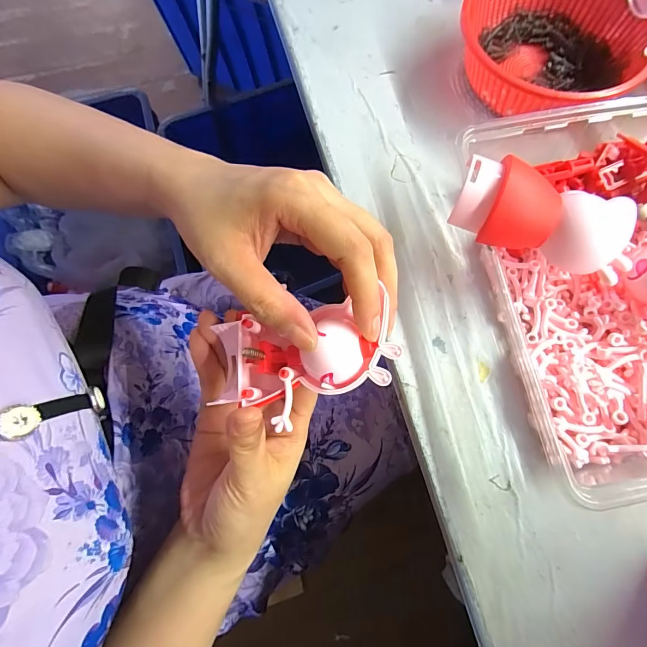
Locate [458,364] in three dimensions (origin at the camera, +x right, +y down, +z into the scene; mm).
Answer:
(87, 25, 228)

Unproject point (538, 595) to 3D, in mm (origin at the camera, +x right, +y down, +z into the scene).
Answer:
(115, 144, 193)

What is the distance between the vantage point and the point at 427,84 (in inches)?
11.37

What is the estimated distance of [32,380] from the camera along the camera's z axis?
0.222 metres

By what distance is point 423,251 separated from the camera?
0.248 metres

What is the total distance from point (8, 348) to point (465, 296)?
0.262 meters

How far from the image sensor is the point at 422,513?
802 millimetres

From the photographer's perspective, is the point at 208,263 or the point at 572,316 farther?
the point at 572,316

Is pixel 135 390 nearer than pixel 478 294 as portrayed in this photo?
No

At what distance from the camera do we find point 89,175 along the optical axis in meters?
0.248

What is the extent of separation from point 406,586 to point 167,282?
73.1 cm

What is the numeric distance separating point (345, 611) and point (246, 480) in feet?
2.534

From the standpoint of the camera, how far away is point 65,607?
19.9 cm

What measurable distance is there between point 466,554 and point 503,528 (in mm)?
25

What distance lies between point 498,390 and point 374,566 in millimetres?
733

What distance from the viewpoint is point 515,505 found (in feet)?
0.673

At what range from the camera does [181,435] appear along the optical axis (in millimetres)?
324

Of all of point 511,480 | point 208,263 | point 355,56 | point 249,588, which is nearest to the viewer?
point 208,263

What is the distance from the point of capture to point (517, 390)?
0.717 feet

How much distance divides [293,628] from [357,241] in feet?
3.057

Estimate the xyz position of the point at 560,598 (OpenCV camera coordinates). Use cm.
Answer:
(12.7, 14.6, 19.2)

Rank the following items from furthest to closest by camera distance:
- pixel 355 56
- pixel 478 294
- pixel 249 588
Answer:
pixel 249 588 → pixel 355 56 → pixel 478 294

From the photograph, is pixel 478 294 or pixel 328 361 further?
pixel 478 294
